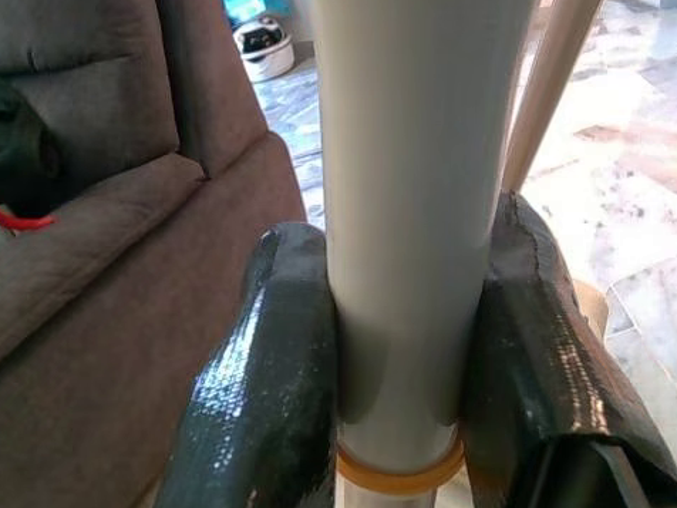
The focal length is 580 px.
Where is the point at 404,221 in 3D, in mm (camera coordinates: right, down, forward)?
(7, -4, 64)

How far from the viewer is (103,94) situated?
0.867 m

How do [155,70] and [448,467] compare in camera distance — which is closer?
[448,467]

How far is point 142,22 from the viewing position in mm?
864

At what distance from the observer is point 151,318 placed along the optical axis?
0.895 metres

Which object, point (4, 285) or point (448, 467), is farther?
point (4, 285)

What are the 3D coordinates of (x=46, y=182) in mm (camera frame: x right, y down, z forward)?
(-442, -108, 870)

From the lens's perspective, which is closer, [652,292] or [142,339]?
[142,339]

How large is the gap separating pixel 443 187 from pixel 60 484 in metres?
0.920

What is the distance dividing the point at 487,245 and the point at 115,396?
897 mm

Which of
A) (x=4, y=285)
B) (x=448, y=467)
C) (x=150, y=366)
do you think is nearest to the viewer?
(x=448, y=467)

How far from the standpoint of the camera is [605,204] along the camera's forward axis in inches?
51.49

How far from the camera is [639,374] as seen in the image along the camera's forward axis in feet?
3.098

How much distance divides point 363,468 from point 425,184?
2.05 inches

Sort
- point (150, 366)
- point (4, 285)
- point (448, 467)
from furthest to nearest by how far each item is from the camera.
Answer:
point (150, 366) → point (4, 285) → point (448, 467)

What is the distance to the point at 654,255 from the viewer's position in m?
1.134

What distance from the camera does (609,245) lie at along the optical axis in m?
1.199

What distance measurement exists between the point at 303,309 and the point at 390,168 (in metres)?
0.020

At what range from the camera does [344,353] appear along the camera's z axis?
0.080m

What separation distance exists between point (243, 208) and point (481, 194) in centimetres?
98.3

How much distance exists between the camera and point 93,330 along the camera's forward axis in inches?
32.75

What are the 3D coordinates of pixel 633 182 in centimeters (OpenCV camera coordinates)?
(69.5, -16.8, 133.5)

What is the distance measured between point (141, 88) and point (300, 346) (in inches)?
35.73
